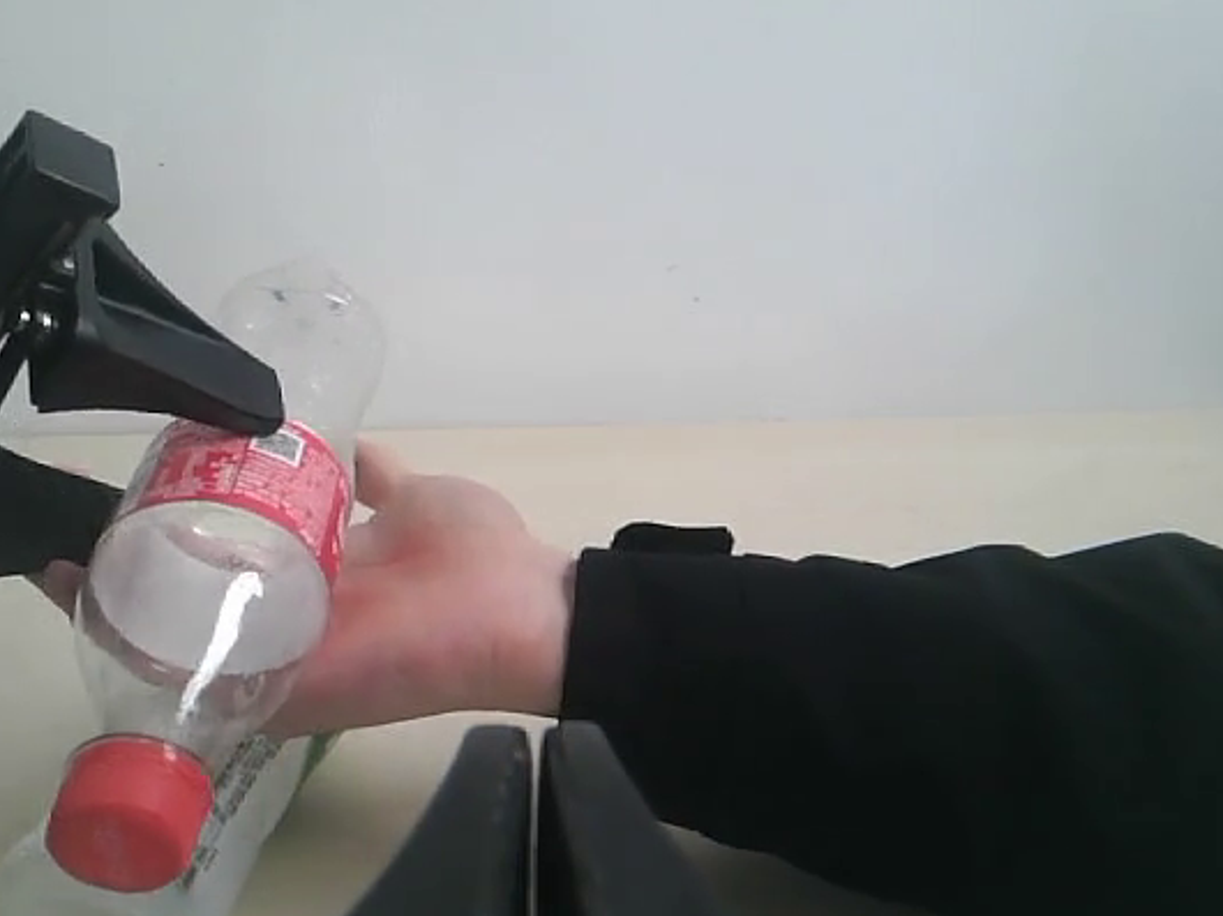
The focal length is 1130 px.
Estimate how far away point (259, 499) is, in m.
0.265
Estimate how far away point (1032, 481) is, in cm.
61.9
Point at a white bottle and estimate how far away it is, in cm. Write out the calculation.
Location: (201, 603)
Opposite edges: (110, 526), (319, 634)
Apparent size = √((319 − 110)² + (634 − 526)²) = 235 px
Physical size ≈ 5.3 cm
Depth = focal length × physical size ÷ apparent size = 1130 × 5.3 ÷ 235 = 25.5 cm
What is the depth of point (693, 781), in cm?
30.3
